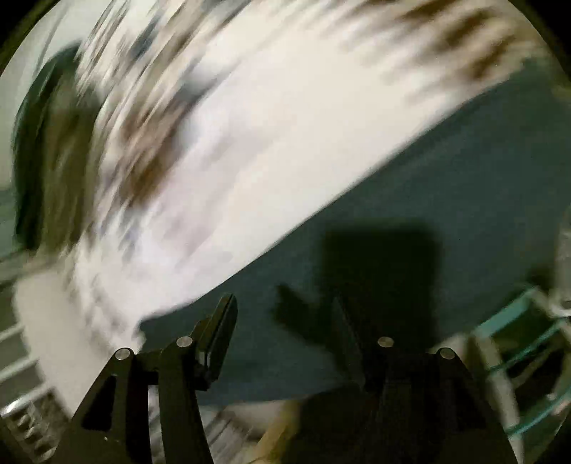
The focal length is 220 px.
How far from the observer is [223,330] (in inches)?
3.65

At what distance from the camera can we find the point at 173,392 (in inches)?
1.81

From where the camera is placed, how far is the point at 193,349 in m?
0.069

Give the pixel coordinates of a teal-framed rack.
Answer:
(528, 349)

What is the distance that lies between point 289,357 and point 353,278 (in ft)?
0.233

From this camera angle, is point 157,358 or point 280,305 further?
point 280,305

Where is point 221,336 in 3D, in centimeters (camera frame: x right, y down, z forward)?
(-2.7, 4.2, 8.9)

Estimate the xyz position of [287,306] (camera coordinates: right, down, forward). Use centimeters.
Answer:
(0.3, 3.9, 13.1)

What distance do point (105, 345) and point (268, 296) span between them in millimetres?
267

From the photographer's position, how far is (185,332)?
0.157 m

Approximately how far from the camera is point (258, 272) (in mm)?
131

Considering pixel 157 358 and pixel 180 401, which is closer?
pixel 180 401

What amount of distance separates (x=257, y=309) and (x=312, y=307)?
0.035 m

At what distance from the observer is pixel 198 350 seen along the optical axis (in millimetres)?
68

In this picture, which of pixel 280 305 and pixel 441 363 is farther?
pixel 280 305

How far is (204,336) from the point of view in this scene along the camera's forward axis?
3.09 inches

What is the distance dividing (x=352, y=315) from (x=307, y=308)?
0.150 ft

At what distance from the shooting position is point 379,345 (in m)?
0.067
